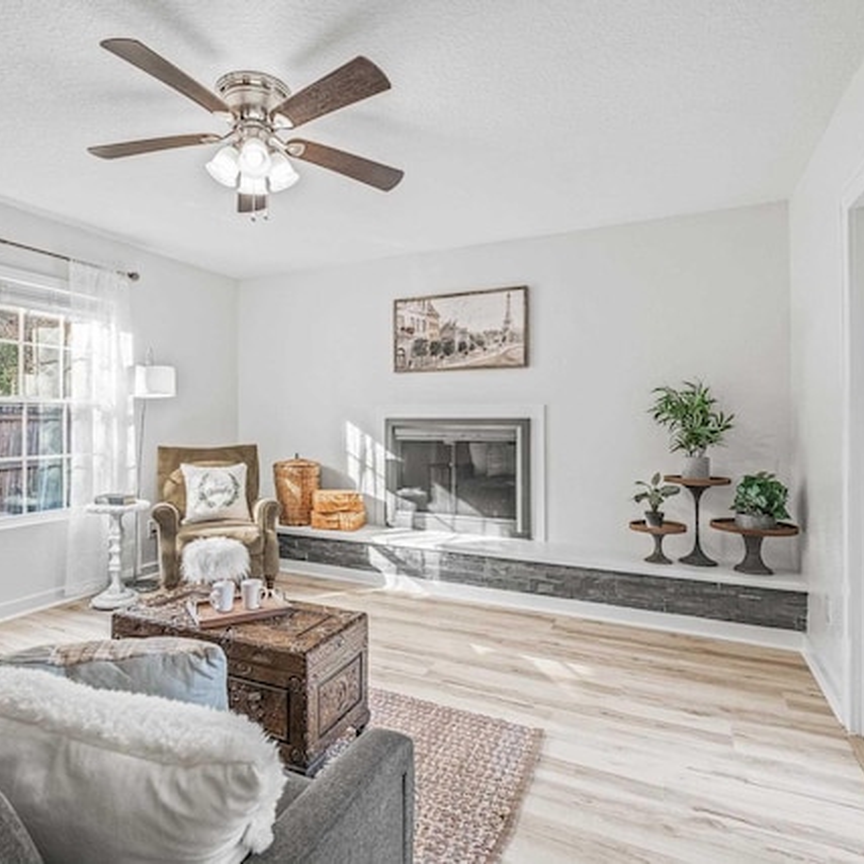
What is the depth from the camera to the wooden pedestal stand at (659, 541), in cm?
349.2
